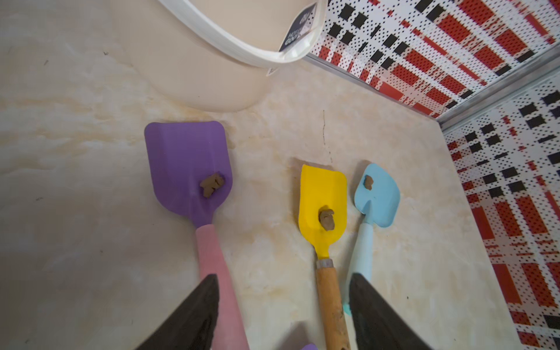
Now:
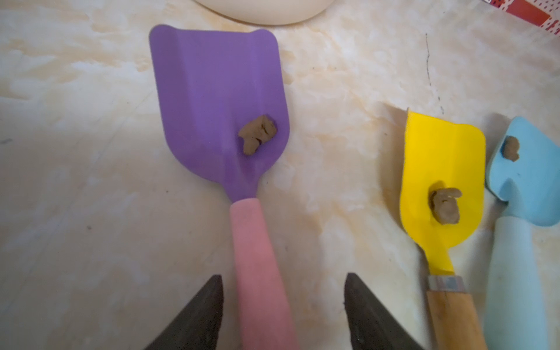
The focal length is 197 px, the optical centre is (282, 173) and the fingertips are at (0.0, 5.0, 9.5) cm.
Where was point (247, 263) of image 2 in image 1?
[207, 262]
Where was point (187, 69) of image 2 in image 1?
[166, 148]
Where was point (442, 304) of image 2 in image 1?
[320, 274]
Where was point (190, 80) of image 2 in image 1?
[168, 155]
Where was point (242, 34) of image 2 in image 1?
[202, 124]
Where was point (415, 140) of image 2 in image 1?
[307, 182]
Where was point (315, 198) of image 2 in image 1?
[249, 220]
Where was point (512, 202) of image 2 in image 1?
[367, 214]
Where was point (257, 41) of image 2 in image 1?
[211, 129]
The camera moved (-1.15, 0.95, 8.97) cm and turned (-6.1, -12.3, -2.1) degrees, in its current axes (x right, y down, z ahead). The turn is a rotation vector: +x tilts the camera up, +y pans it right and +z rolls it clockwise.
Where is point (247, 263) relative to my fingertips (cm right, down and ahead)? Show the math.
Same point in image 1: (207, 262)
Lens distortion: small, but non-square pixels can throw off triangulation
Depth by eye ~ 9.5 cm
Right of the camera ~ -1.7 cm
Down from the camera ~ 4.1 cm
From the fingertips = (right, down, depth) - fingertips = (-1.7, 4.1, 9.5) - (0.0, 5.0, 9.5) = (-1.7, -0.9, 0.0) cm
Between the fingers? yes
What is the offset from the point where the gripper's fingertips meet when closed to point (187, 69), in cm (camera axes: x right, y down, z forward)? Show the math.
Same point in image 1: (166, 148)
Lens distortion: small
With the camera's turn undone = (166, 148) rotated by (6.1, 12.3, 2.1) degrees = (217, 126)
Shift in y = 126 - 69 = 57 px
Pixels from centre = 126 - 173 = -47 px
Depth = (focal length * move down - pixels from centre * move ahead) / shift = (197 * 0.95 - (-47) * 8.97) / 57 = (187.15 - (-421.59)) / 57 = 608.74 / 57 = 10.7 cm
Right of the camera ~ -5.2 cm
Down from the camera ~ -5.3 cm
From the fingertips = (right, down, depth) - fingertips = (-5.2, -5.3, 10.7) - (0.0, 5.0, 9.5) = (-5.2, -10.3, 1.2) cm
Between the fingers? no
